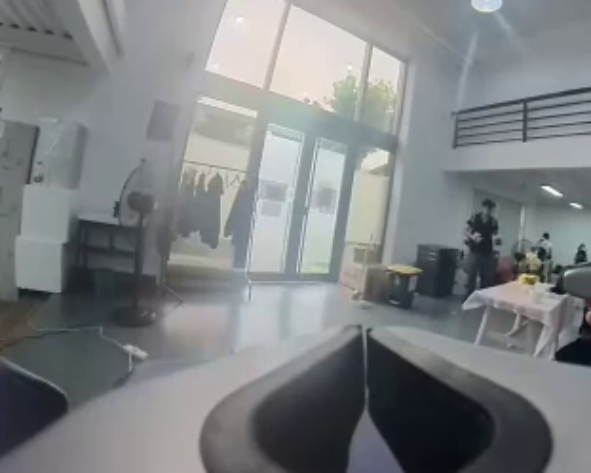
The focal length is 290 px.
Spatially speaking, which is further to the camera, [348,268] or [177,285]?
[348,268]

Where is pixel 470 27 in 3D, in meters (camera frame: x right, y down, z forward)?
(3.248, -4.057, 3.939)

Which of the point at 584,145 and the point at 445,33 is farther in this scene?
the point at 445,33

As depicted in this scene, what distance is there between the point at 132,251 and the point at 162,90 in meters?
1.857

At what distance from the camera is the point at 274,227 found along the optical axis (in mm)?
4282

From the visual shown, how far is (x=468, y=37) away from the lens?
4221 millimetres

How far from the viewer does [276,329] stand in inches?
115.61

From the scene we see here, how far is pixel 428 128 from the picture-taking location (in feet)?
15.906

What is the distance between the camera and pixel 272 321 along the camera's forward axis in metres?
3.093

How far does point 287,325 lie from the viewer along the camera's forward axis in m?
3.044

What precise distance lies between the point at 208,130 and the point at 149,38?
1.341 meters

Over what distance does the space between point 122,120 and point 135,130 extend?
187 mm

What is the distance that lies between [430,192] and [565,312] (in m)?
3.785

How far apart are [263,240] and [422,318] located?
247.1 cm

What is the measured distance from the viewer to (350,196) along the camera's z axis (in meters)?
4.702

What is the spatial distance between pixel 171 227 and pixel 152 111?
1.342 m

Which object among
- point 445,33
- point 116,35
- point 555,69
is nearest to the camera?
point 116,35

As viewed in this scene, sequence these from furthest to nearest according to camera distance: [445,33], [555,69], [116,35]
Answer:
1. [445,33]
2. [555,69]
3. [116,35]

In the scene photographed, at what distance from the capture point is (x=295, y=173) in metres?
4.275

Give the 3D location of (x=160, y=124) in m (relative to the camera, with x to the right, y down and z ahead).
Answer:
(-1.613, -1.241, 3.146)

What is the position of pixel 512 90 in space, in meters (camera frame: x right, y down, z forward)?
(3.971, -2.693, 3.891)

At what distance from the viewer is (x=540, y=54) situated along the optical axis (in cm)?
330.4

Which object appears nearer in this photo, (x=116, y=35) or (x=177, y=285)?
(x=116, y=35)
